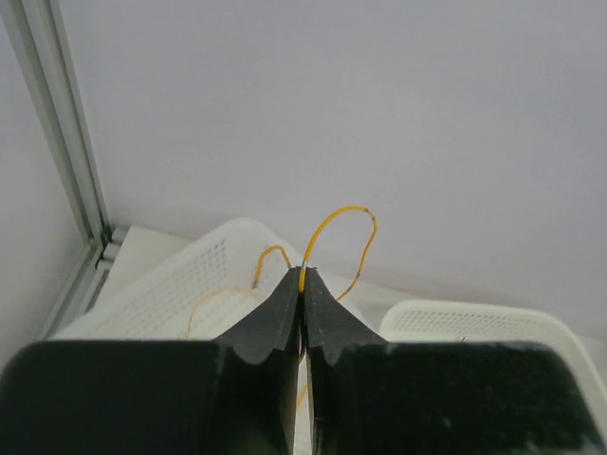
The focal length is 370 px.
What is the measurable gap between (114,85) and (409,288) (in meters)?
0.493

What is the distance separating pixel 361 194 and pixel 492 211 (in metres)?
0.157

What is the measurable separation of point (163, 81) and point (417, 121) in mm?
239

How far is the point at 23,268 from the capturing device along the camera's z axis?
40.3cm

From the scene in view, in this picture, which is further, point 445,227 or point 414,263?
point 414,263

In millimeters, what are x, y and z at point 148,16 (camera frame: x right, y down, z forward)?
(-125, -173, 294)

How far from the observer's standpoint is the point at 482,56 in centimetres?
29.1

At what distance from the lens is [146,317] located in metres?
0.438

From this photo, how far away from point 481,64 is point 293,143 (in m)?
0.183

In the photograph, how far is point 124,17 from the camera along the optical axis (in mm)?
297

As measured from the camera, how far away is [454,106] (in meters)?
0.330

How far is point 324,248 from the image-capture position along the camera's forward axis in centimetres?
53.9

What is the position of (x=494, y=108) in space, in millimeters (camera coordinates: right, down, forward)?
(168, -111, 327)

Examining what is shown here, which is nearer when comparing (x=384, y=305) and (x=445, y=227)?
(x=445, y=227)

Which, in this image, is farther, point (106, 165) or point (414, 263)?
point (414, 263)

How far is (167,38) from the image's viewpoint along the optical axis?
0.307 meters

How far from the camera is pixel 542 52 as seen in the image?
0.934 ft

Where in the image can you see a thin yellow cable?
[327,221]
